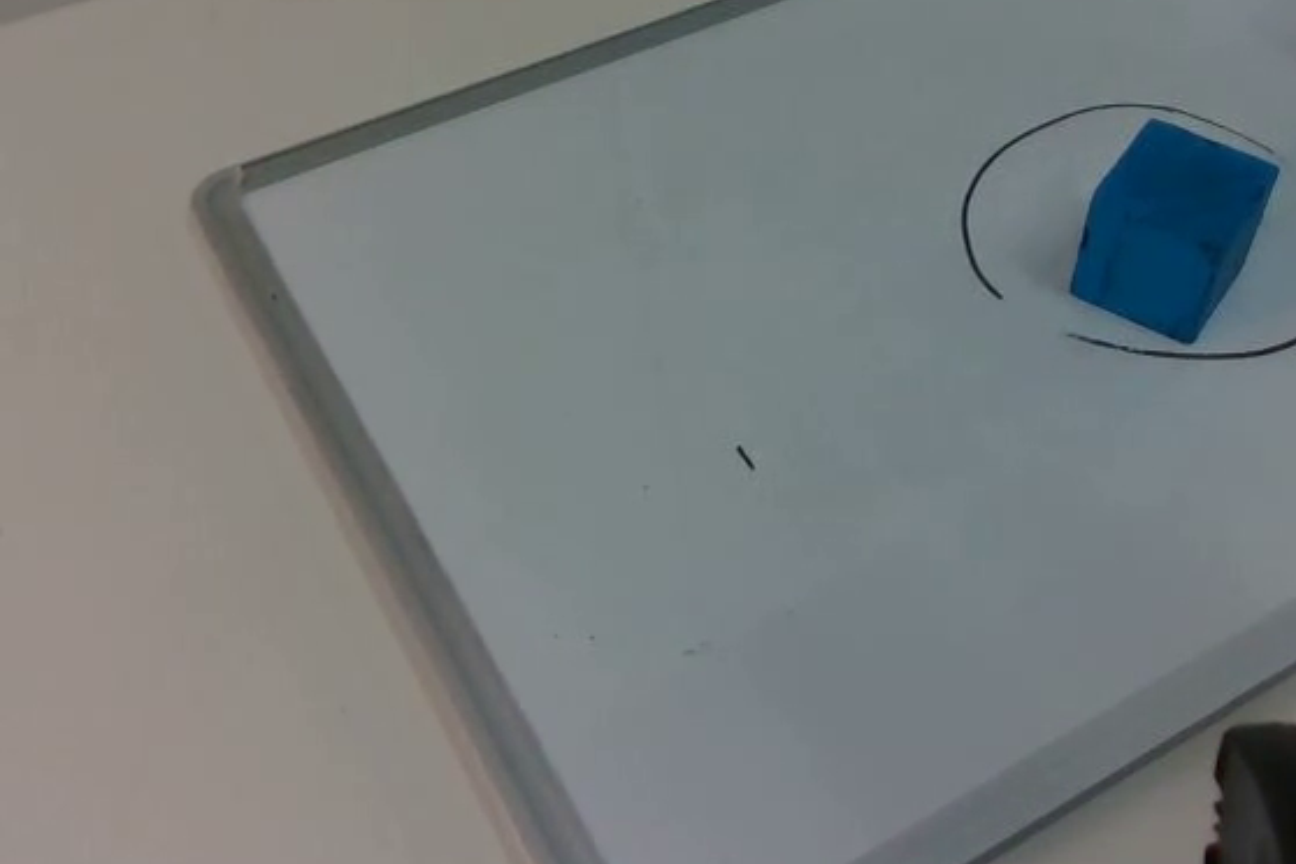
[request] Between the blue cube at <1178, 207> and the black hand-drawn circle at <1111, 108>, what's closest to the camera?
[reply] the blue cube
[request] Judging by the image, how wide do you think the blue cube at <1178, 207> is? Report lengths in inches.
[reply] approximately 2.2 inches
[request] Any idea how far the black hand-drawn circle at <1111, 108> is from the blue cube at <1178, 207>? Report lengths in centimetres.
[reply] approximately 13.4 centimetres
